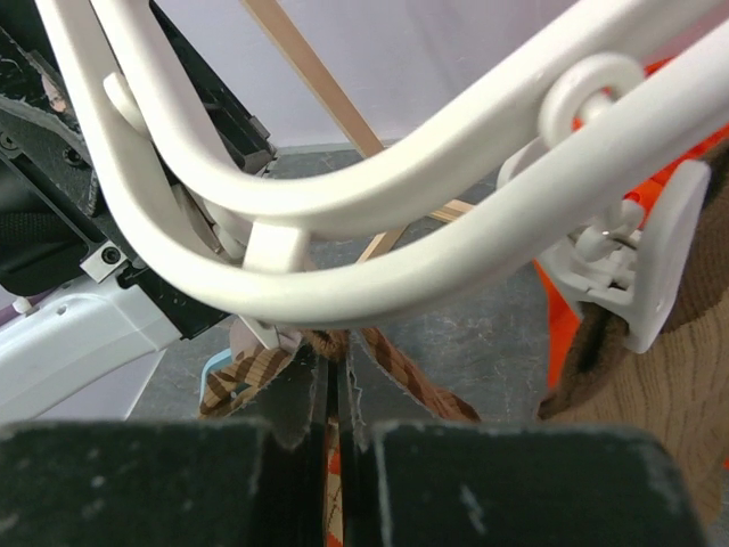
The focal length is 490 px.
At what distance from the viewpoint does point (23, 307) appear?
25.3 centimetres

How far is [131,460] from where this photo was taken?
32mm

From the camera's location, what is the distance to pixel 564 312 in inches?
17.31

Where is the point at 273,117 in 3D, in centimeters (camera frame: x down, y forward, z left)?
(-26.9, 84.4, 15.7)

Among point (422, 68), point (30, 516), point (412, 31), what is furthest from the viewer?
point (422, 68)

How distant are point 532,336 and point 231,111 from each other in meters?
0.380

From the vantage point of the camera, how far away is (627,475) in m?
0.033

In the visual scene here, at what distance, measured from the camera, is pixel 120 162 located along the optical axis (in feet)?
0.275

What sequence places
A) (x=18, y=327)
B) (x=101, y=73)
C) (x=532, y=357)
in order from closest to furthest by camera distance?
(x=101, y=73) < (x=18, y=327) < (x=532, y=357)

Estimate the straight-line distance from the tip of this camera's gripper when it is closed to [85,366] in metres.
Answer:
0.195

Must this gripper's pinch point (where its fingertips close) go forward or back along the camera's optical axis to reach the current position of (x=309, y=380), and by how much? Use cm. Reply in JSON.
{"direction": "back", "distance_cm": 5.3}

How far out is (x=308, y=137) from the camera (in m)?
0.850

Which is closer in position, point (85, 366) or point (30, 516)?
point (30, 516)

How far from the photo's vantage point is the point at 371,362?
0.106 metres

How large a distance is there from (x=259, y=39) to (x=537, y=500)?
76.1 centimetres

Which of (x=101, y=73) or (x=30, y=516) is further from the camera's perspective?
(x=101, y=73)

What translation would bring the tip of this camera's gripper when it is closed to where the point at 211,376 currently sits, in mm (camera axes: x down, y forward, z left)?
(82, 319, 139)

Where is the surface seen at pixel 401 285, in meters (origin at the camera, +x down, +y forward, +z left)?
(0.001, 0.060, -0.004)

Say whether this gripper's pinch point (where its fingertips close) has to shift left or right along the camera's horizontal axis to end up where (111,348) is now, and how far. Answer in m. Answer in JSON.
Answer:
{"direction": "left", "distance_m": 0.134}

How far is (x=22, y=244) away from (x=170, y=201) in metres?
0.181

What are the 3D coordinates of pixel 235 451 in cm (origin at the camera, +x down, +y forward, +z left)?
(1.2, 3.2, 0.9)

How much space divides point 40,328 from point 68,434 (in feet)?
0.866

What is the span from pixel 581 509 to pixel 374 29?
641 millimetres

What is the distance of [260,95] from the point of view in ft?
2.637

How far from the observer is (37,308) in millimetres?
255

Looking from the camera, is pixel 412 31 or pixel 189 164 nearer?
pixel 189 164

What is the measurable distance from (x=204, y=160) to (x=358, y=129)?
471 mm
